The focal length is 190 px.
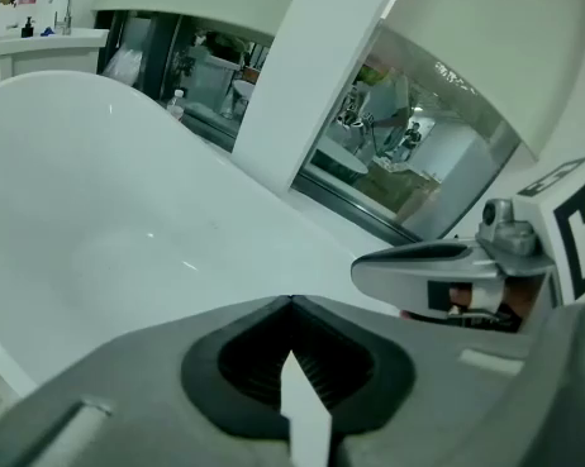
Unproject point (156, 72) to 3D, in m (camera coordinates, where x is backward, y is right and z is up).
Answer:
(-0.681, -0.749, 0.843)

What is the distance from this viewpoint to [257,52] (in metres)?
0.650

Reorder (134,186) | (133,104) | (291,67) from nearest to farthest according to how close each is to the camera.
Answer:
(291,67)
(133,104)
(134,186)

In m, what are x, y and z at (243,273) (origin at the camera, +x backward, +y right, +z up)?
(-0.695, -0.178, -0.151)

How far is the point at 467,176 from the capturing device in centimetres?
71.5

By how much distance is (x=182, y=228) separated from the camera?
2.177ft

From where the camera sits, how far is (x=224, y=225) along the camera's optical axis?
2.020 ft

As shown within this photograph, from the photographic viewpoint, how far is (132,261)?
1.982 feet

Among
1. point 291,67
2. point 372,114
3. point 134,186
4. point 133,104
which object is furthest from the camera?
point 372,114

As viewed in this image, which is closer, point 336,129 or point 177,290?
point 177,290

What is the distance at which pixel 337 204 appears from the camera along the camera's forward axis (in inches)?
34.45

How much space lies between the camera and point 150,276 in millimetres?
618

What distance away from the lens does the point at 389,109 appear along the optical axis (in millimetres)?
718

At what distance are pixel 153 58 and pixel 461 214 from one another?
1798 mm

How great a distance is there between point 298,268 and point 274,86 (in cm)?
54.9

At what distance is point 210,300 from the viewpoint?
2.241 ft

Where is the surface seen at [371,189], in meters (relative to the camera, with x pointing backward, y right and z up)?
(-0.972, 0.431, 0.234)

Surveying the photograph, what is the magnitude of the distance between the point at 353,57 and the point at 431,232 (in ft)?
3.128

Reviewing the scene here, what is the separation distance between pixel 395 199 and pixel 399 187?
68mm

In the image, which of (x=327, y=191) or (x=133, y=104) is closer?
(x=133, y=104)

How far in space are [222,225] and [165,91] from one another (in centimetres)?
95.9

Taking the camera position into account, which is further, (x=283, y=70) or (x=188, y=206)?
(x=188, y=206)

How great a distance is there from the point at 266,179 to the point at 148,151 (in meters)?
0.439
